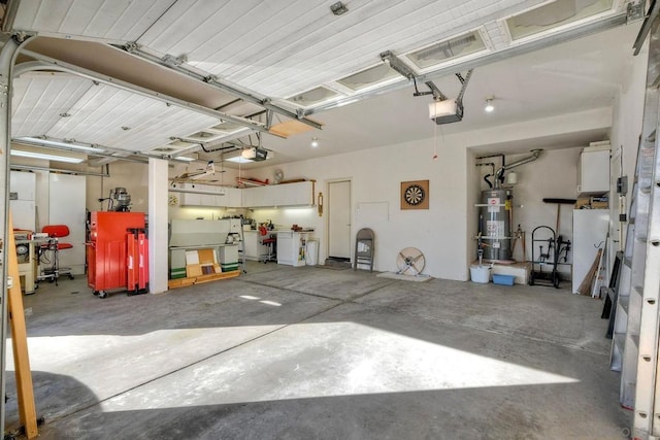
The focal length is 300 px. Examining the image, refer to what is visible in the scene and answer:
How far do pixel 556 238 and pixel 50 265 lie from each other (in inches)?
428

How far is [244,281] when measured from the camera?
6074 mm

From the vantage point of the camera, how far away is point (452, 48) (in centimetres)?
237

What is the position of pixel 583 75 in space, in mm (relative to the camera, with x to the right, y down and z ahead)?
(3106, -1771, 3643)

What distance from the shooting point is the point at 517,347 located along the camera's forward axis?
291 cm

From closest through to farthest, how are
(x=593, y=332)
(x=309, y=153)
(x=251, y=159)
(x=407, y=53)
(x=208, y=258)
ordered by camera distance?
1. (x=407, y=53)
2. (x=593, y=332)
3. (x=251, y=159)
4. (x=208, y=258)
5. (x=309, y=153)

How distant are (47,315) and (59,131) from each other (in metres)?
2.47

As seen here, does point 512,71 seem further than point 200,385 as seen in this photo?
Yes

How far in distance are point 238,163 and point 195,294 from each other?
5028 mm

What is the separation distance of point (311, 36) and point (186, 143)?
3.55 metres

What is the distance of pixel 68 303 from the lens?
4551mm

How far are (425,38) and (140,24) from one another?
1.83m

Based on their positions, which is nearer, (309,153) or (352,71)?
(352,71)

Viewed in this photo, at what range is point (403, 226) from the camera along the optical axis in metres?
6.93

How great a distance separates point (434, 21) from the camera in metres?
1.86

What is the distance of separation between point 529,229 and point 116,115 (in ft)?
25.1

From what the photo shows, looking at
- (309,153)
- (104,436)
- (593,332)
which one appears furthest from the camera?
(309,153)

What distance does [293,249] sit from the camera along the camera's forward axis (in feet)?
27.3

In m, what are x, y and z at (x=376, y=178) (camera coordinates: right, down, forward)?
(1.16, -1.02, 7.35)

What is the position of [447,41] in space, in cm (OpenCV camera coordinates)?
(91, -139, 231)

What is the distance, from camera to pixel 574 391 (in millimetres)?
2189

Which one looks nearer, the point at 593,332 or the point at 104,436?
the point at 104,436

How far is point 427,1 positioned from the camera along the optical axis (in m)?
1.68
